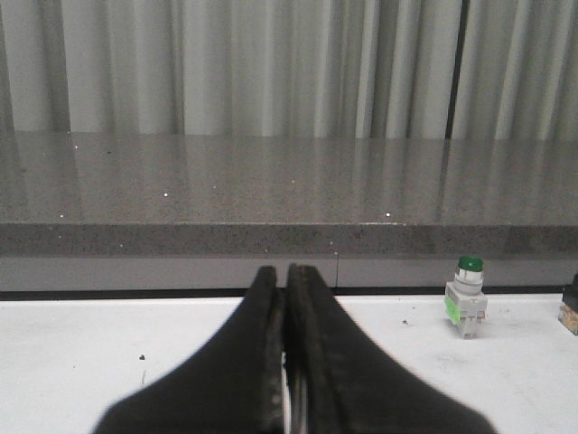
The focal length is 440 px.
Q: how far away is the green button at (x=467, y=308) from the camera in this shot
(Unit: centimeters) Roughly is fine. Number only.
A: 46
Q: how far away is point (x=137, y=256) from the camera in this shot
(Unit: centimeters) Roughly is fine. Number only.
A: 52
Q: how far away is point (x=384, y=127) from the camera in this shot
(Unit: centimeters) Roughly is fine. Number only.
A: 115
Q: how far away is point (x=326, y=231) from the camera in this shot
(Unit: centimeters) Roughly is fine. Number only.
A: 52
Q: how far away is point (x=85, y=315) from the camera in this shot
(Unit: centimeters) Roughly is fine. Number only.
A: 49
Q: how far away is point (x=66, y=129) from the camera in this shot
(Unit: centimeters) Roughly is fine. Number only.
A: 109
